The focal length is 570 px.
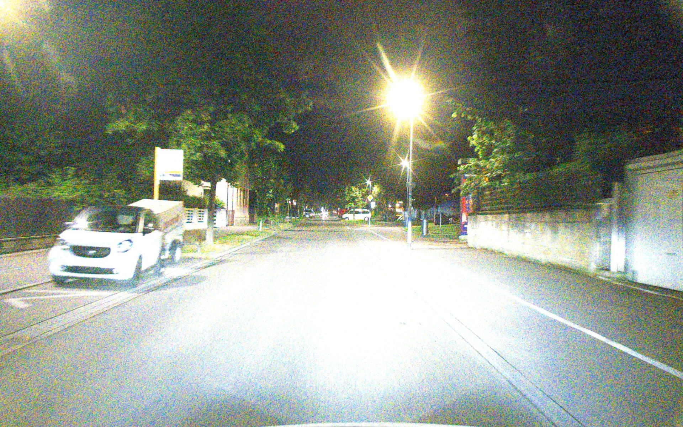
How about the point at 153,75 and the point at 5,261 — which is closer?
the point at 5,261

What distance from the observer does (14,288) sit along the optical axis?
1066cm

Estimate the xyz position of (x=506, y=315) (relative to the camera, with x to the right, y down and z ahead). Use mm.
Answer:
(2366, 1493, 8528)

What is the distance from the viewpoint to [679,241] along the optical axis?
1104 cm

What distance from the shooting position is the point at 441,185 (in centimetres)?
7377

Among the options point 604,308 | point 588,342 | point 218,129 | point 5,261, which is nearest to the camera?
point 588,342

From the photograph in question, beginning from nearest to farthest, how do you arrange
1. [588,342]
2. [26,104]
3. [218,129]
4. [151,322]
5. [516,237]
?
[588,342]
[151,322]
[516,237]
[218,129]
[26,104]

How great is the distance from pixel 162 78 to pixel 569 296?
615 inches

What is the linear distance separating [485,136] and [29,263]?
14.9 metres

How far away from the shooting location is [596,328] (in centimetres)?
752

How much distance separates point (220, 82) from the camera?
2046 centimetres

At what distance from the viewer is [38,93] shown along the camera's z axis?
2514cm

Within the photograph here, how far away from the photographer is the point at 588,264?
1386 centimetres

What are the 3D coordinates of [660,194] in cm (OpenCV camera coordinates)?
(637, -31, 1165)

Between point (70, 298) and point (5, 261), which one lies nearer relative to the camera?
point (70, 298)

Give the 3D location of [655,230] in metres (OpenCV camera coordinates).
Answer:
(6.35, 0.40, 11.84)

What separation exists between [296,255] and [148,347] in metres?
14.7

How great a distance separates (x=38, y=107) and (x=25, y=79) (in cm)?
263

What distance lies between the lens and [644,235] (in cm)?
1226

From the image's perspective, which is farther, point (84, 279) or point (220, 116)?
point (220, 116)

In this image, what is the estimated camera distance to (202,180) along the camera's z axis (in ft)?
70.8

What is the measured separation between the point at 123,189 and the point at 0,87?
6.28 meters

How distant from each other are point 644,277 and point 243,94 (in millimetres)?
14299
